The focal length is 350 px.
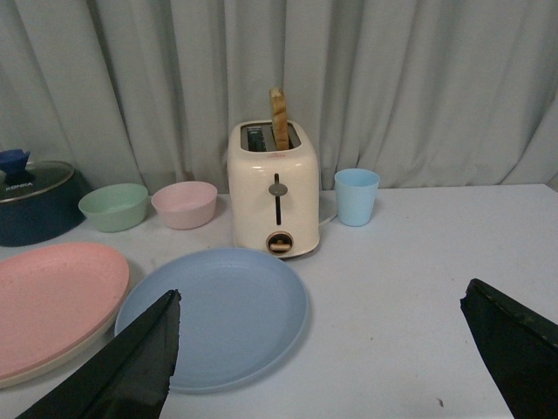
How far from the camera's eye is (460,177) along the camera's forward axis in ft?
2.353

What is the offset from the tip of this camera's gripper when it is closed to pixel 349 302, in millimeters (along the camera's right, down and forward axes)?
(84, 95, 359)

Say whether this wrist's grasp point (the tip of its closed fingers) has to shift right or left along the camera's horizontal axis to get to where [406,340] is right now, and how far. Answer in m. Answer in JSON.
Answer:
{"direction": "right", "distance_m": 0.142}

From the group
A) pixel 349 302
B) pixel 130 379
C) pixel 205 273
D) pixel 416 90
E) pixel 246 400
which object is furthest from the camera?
pixel 416 90

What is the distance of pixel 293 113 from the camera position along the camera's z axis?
0.617 meters

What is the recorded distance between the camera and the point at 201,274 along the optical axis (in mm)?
502

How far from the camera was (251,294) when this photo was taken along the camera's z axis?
468mm

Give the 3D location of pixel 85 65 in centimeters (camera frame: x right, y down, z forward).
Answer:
(-32.4, -24.6, 57.2)

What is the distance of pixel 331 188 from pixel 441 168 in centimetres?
22.5

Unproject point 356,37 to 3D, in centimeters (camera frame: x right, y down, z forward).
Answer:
(12.7, -29.2, 57.3)

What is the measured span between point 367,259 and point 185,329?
0.936 feet

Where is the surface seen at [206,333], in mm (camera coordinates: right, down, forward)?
(-88, 143, 414)

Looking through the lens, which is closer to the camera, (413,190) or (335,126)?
(335,126)

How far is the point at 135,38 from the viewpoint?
562 millimetres

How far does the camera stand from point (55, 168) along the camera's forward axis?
648mm

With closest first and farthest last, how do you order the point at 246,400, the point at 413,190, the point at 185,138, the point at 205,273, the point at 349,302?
the point at 246,400, the point at 349,302, the point at 205,273, the point at 185,138, the point at 413,190

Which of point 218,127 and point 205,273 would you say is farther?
point 218,127

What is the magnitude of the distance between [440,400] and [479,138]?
0.511 metres

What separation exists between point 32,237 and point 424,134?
734 mm

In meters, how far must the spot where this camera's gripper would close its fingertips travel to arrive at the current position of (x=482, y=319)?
0.047

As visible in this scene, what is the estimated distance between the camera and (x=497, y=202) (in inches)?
26.54

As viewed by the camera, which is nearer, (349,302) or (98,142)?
(349,302)

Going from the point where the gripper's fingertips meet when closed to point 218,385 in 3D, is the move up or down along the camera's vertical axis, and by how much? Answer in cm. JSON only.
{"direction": "down", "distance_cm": 14.9}

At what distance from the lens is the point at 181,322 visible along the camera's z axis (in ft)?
1.408

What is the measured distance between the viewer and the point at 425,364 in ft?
1.241

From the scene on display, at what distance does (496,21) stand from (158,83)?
22.23 inches

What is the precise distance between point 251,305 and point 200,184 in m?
0.314
